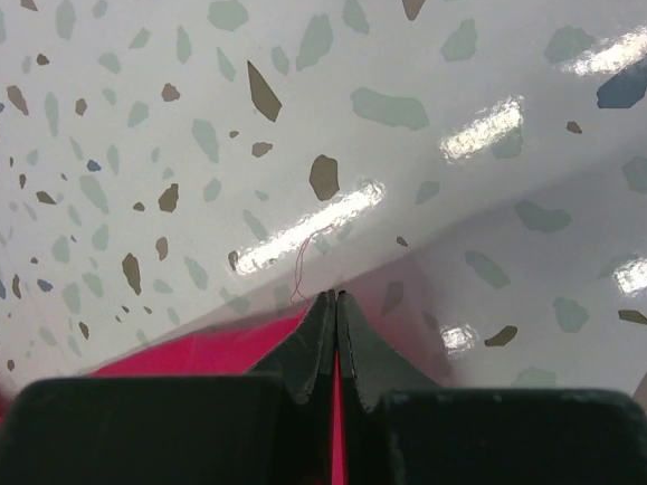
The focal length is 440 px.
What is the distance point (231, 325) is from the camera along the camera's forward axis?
233 millimetres

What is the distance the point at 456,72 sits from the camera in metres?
0.15

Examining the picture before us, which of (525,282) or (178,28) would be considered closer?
(525,282)

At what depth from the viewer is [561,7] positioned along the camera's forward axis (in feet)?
0.44

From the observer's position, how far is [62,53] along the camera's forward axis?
238 millimetres

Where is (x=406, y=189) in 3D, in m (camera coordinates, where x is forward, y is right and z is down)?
(0.171, 0.032, -0.021)

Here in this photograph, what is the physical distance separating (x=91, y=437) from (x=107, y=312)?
276mm

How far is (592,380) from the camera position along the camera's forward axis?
15.6cm

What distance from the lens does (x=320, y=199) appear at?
0.621 ft

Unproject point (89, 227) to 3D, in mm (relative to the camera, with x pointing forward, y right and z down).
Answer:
(265, -139, -9)

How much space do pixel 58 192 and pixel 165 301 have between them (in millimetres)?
97

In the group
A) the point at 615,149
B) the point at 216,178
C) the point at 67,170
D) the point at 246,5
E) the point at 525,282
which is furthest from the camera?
the point at 67,170

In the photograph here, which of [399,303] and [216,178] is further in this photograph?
[216,178]

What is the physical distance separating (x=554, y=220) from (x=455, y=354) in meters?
0.07

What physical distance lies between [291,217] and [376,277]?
4.7 cm

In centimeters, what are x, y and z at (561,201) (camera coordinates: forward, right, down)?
(14.7, 8.1, -1.4)

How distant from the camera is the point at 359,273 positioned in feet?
0.62

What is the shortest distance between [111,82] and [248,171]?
92 mm

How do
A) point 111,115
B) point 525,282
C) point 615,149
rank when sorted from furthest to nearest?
point 111,115
point 525,282
point 615,149

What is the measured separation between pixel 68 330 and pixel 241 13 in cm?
24.1

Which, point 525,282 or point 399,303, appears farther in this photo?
point 399,303

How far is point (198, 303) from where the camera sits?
23.9 centimetres

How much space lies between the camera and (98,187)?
0.828 feet
